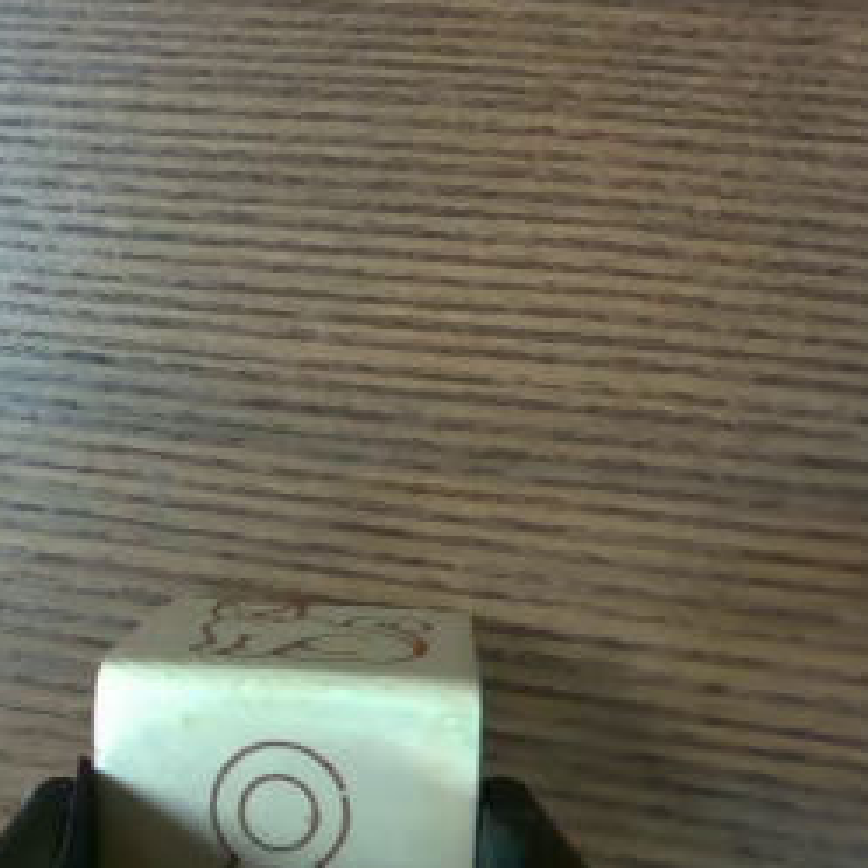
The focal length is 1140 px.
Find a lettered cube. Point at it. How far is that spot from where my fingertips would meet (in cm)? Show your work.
Where the fingertips would meet: at (287, 837), depth ≈ 9.5 cm
Lettered cube: at (288, 708), depth ≈ 8.7 cm
Forward = object depth − fingertip depth = 8.7 − 9.5 = -0.8 cm
Right of the fingertips ≈ 0.0 cm
Down from the fingertips ≈ -1.3 cm
Straight-line distance = √(forward² + right² + down²) = √((-0.8)² + 0.0² + (-1.3)²) = 1.5 cm
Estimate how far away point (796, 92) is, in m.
0.11
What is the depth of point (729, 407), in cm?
11.2
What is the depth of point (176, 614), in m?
0.11
